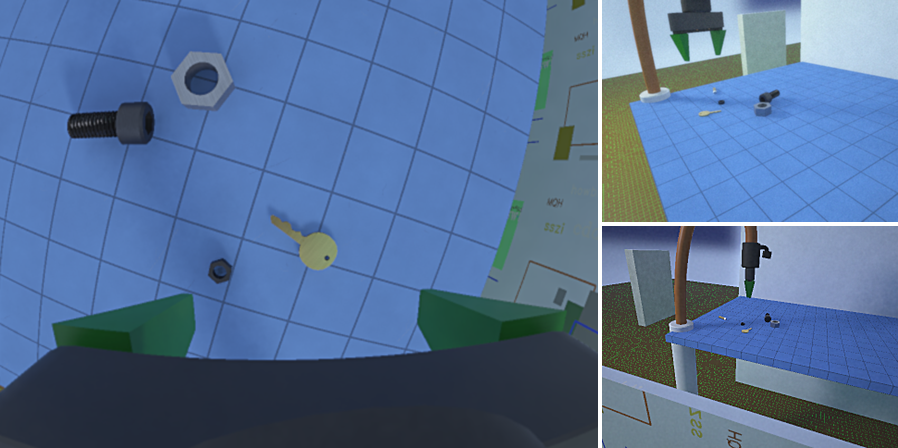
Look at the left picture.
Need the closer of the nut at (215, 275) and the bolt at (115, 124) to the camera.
the bolt
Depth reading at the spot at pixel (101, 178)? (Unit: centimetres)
approximately 25.4cm
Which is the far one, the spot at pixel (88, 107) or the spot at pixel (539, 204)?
the spot at pixel (539, 204)
